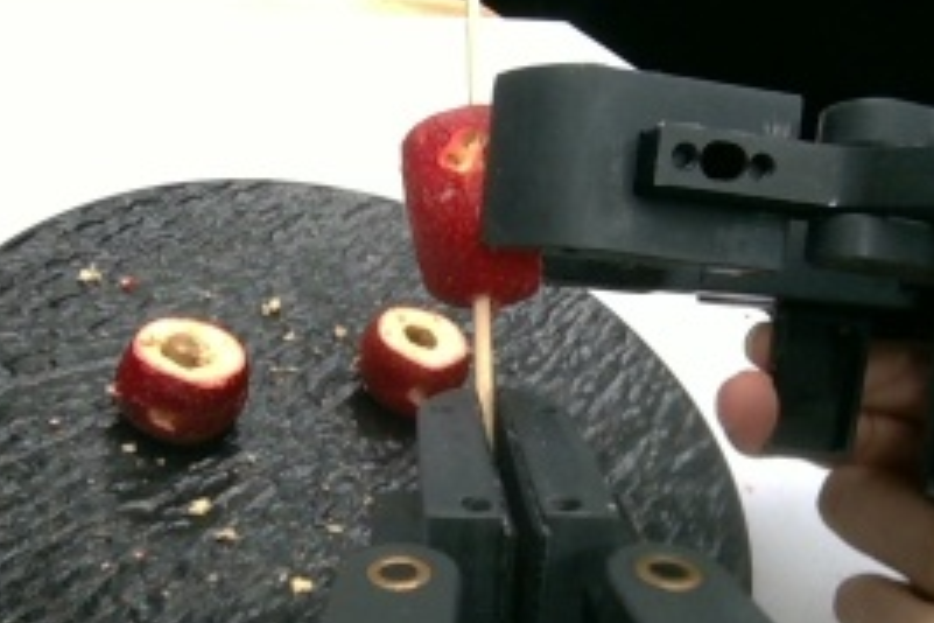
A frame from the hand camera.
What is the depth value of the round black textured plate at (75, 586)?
about 14.5 cm
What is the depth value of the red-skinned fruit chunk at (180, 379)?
about 17.1 cm
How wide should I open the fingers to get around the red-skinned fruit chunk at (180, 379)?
about 3.0 cm
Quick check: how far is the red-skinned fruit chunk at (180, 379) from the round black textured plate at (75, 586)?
about 5.0 cm
